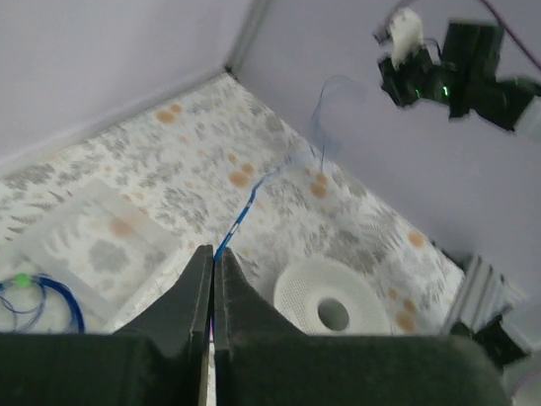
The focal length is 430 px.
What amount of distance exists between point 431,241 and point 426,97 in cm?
45.7

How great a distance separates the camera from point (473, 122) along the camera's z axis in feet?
2.894

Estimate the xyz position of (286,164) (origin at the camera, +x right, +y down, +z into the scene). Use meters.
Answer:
(0.032, -0.084, 0.935)

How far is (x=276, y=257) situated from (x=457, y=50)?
1.395 ft

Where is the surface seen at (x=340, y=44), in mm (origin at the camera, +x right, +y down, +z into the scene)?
(147, -342, 936)

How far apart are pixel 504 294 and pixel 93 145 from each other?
904mm

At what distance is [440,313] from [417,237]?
176mm

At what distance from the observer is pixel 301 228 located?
840 mm

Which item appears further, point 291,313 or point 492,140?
point 492,140

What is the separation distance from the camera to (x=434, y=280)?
0.909m

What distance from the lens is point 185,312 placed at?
0.084 meters

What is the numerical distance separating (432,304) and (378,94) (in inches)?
17.66

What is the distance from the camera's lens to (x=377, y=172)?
103.9cm

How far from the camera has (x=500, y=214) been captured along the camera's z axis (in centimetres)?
94.8

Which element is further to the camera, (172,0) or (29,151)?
(172,0)

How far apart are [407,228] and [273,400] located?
98.9 centimetres

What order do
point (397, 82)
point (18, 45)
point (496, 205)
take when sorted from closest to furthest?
point (18, 45) < point (397, 82) < point (496, 205)

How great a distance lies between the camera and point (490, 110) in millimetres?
604

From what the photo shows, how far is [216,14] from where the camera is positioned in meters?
0.880

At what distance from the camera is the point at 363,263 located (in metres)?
0.854

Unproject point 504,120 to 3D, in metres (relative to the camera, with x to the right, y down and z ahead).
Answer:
(0.306, -0.110, 0.594)

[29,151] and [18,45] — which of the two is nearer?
[18,45]

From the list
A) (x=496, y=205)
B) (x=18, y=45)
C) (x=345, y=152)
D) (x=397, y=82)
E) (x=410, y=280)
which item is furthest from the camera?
(x=345, y=152)
